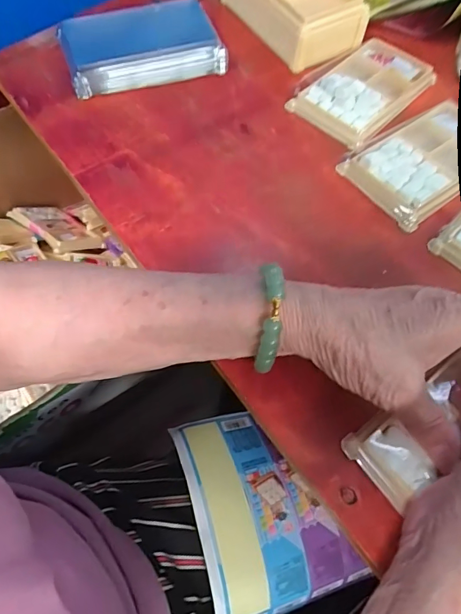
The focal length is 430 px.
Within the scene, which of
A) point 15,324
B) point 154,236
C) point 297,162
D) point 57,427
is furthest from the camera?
point 57,427

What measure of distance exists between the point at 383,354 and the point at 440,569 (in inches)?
3.66

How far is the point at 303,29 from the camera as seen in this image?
1.250 ft

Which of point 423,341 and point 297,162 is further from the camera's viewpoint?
point 297,162

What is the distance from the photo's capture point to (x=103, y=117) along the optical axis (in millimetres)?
367

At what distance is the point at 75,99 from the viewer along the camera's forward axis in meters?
0.373

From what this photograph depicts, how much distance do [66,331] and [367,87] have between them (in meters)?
0.340

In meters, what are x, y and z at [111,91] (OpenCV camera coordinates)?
(-0.107, -0.194, 0.382)

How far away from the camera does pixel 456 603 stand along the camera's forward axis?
0.158 meters

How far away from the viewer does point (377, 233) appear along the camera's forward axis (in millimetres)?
322

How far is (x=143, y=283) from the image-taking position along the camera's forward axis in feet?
0.735

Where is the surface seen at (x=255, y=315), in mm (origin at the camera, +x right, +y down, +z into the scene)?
(13, 5, 221)

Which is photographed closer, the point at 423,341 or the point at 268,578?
the point at 423,341

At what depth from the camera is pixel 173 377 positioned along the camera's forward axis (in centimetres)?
62.7

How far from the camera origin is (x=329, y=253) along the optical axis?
0.315 m

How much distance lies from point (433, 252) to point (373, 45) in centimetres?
25.1

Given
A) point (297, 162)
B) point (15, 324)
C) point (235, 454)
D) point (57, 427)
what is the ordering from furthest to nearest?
1. point (57, 427)
2. point (235, 454)
3. point (297, 162)
4. point (15, 324)

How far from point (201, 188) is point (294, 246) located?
0.088m

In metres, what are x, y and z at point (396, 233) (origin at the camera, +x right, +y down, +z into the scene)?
(0.127, -0.056, 0.324)

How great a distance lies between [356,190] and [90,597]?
32.9 centimetres

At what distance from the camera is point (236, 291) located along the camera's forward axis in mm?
226

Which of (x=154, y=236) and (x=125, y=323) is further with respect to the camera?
(x=154, y=236)

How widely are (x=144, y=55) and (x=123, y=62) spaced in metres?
0.019
